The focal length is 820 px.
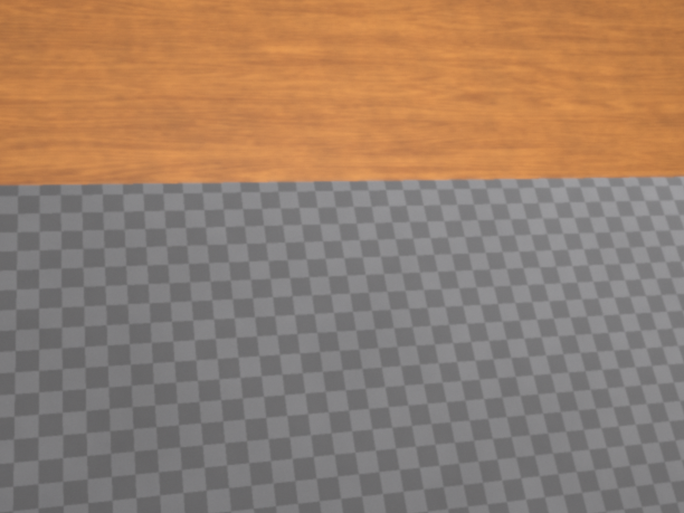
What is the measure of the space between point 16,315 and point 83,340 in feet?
0.104

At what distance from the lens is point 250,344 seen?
15.22 inches

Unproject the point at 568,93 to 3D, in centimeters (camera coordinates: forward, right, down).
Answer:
(167.7, 46.0, -33.2)

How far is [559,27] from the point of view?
5.755 feet

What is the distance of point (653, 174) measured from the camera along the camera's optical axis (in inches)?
64.36

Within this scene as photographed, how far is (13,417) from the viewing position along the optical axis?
0.348m

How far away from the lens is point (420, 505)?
14.66 inches

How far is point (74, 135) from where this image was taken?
1374 millimetres

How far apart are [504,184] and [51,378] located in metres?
0.259

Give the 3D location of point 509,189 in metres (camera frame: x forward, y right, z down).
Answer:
(0.461, 0.093, -0.038)

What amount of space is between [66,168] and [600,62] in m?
1.104

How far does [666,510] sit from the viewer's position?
0.400 m

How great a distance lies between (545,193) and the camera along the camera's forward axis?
1.529ft

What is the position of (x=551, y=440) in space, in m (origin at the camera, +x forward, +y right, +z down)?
(0.401, 0.102, 0.090)

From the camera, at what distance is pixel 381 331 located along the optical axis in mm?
405
